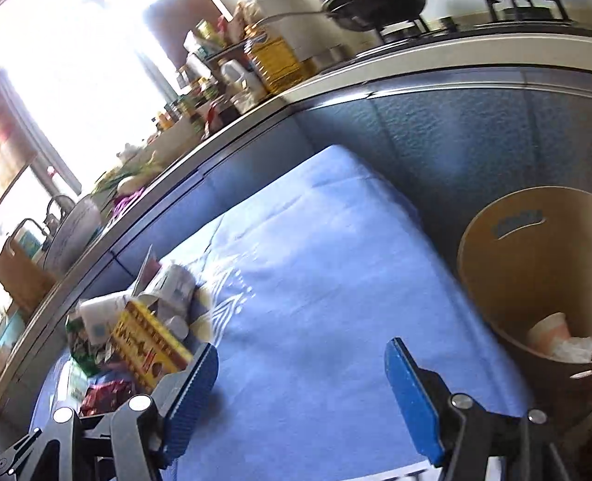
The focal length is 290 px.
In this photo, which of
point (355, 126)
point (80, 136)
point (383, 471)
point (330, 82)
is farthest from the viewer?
point (80, 136)

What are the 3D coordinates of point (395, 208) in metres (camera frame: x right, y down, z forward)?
(0.099, -0.033, 0.271)

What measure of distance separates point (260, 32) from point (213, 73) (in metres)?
0.294

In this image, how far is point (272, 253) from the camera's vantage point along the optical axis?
308 millimetres

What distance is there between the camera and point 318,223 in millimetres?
302

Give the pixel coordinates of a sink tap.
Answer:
[52,223]

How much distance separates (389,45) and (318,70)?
0.521 m

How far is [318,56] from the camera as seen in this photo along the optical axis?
100.4cm

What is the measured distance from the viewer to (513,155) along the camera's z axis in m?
0.369

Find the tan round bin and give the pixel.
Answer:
(557, 282)

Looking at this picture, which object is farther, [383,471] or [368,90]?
[368,90]

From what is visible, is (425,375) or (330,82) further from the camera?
(330,82)

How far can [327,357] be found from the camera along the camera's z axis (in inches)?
7.30

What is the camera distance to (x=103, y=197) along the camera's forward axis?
1.101 meters

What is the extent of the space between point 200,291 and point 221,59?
115.8 centimetres

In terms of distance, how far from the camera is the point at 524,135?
324 millimetres

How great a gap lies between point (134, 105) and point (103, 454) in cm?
156.4

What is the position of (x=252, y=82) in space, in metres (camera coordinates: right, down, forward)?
(-0.182, -0.664, 1.051)

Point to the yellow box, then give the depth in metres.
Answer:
[149,342], 0.234 metres

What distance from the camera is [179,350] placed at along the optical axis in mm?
226
